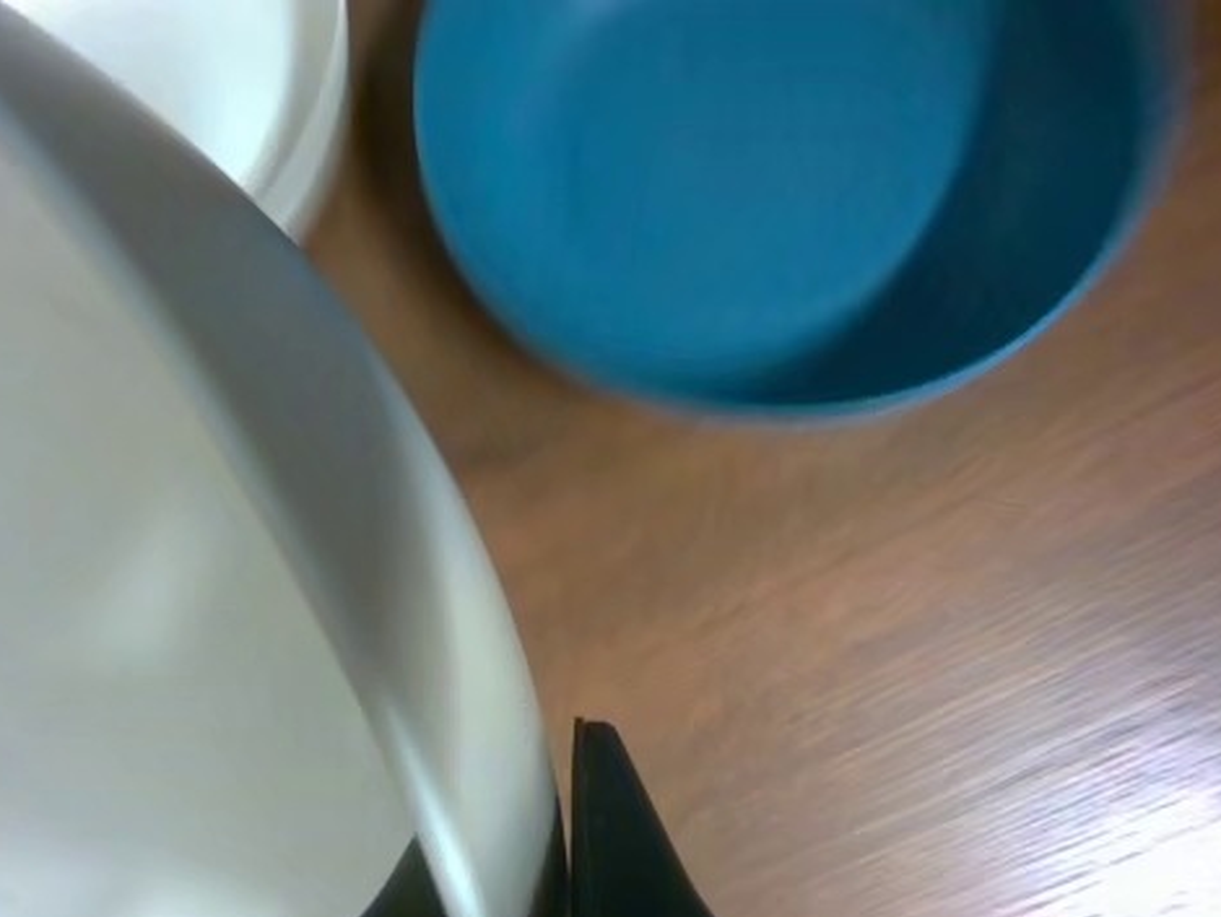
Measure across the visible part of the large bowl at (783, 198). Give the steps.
Real size ~ 18.7 cm
Edge pixels: (432, 207), (1141, 207)
Size in the image = 1141 - 432 = 709 px
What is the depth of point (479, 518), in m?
0.272
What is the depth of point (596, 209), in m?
0.283
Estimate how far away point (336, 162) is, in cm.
29.9
